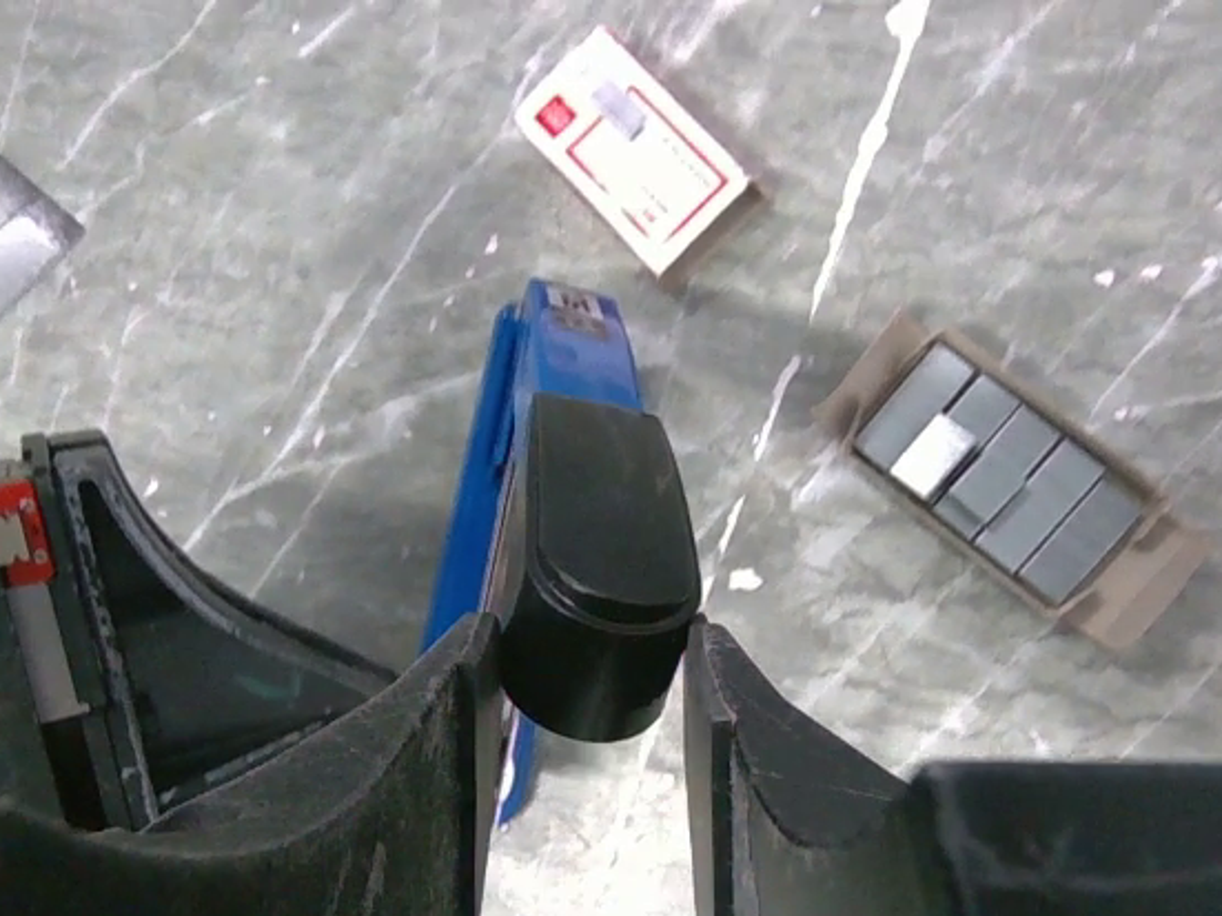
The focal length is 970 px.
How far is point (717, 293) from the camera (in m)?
0.28
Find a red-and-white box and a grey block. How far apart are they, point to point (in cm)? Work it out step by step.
Red-and-white box: pixel (668, 187), depth ≈ 26.4 cm
Grey block: pixel (934, 382), depth ≈ 25.1 cm
Offset in the image plane ≈ 8.9 cm
Depth offset = 26.4 − 25.1 = 1.3 cm
Straight-line distance = √(offset in the image plane² + depth offset²) = √(8.9² + 1.3²) = 9.0 cm
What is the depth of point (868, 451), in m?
0.26
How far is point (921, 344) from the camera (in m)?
0.25
